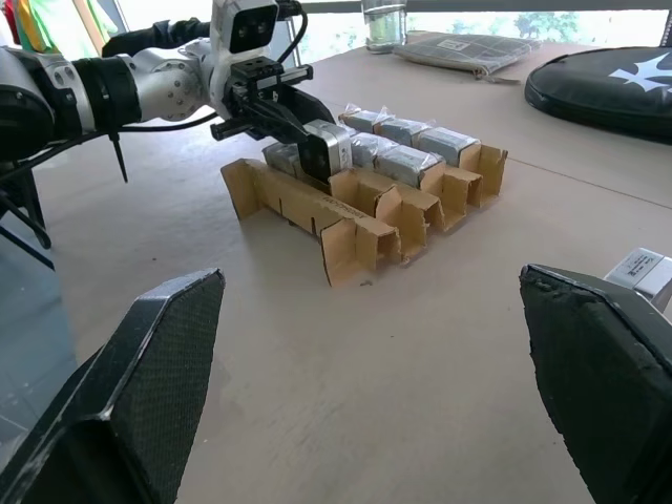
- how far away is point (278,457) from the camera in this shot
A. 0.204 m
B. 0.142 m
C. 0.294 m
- A
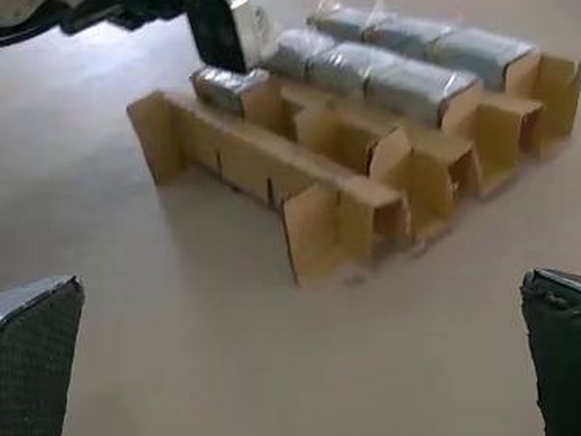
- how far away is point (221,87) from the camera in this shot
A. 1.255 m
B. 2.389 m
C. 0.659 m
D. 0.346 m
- D
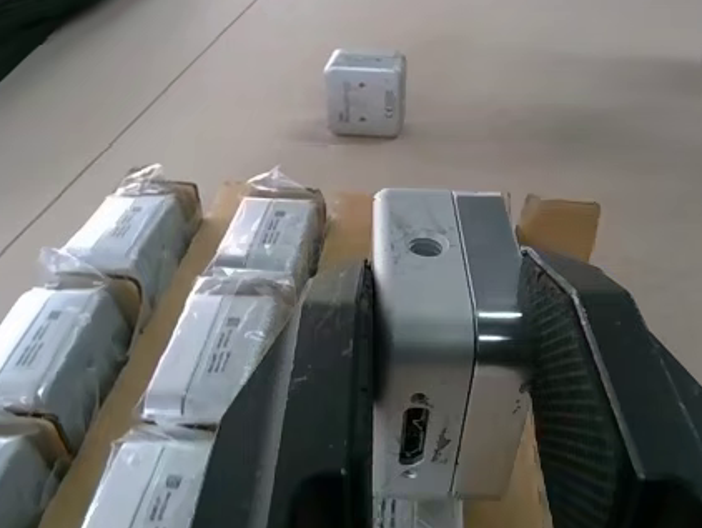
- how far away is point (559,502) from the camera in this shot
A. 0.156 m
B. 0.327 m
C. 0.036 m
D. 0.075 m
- D
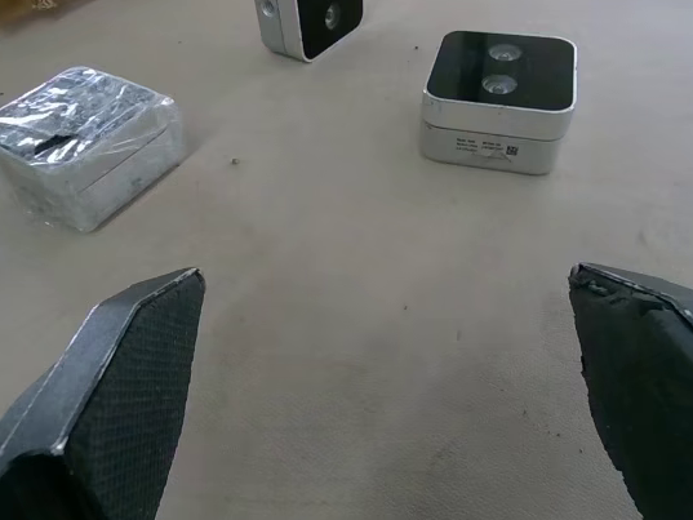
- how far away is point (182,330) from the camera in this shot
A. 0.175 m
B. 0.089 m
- B
